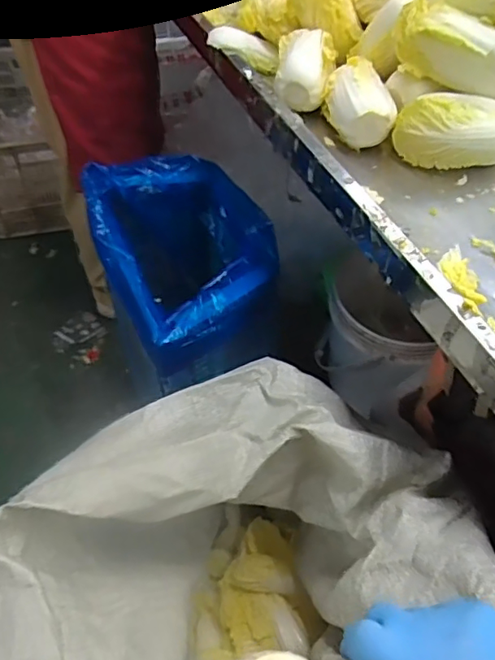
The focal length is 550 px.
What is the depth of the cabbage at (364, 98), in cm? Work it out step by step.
Edge pixels: (335, 69), (382, 142)
Actual span ≈ 10.6 cm
Span in the image = √((382 − 335)² + (142 − 69)²) = 87 px
Depth = focal length × actual span / span in the image = 550 × 10.6 / 87 = 67.0 cm
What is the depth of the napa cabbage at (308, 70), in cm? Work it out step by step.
Edge pixels: (304, 28), (304, 112)
Actual span ≈ 11.0 cm
Span in the image = 112 − 28 = 84 px
Depth = focal length × actual span / span in the image = 550 × 11.0 / 84 = 72.0 cm
